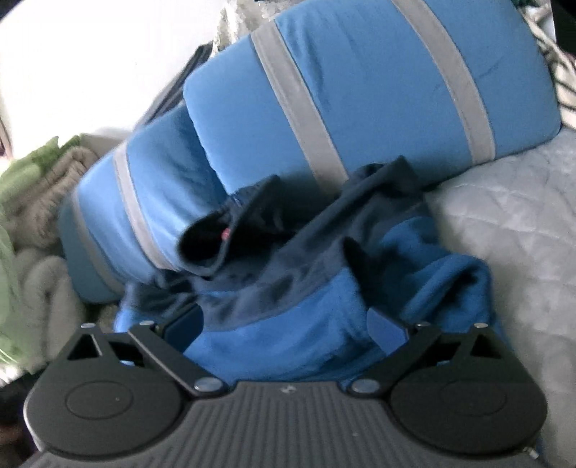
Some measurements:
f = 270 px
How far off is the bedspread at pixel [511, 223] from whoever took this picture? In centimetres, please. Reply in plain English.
The bedspread at pixel [511, 223] is at a depth of 20.4 centimetres.
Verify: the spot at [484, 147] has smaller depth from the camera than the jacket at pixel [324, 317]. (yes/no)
no
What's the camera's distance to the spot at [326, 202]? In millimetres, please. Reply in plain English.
From where the picture was taken, the spot at [326, 202] is about 379 millimetres away.
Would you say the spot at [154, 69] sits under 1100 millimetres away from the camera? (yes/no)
yes
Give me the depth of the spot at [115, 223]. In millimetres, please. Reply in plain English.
The spot at [115, 223] sits 498 millimetres from the camera.
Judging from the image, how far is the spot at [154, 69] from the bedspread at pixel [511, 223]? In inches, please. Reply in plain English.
The actual distance between the spot at [154, 69] and the bedspread at pixel [511, 223] is close to 36.1 inches.
